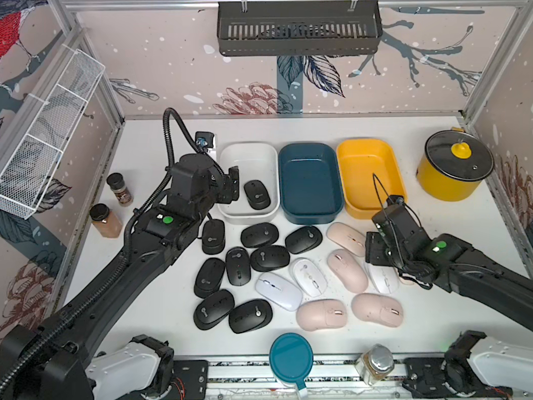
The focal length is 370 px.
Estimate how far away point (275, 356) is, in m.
0.71
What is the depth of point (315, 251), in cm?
92.2
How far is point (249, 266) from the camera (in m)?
0.89
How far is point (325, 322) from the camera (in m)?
0.79
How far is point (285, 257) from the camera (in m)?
0.91
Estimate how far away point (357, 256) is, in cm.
91.1
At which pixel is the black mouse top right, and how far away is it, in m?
(306, 239), 0.921 m
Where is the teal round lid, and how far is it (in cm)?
(291, 355), 70.6 cm
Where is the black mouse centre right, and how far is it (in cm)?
(263, 258), 88.9 cm
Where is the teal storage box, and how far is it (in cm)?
(311, 178), 106.8 cm
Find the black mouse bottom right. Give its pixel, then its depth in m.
(254, 315), 0.803 m
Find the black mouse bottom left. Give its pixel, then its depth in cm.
(223, 301), 82.4 cm
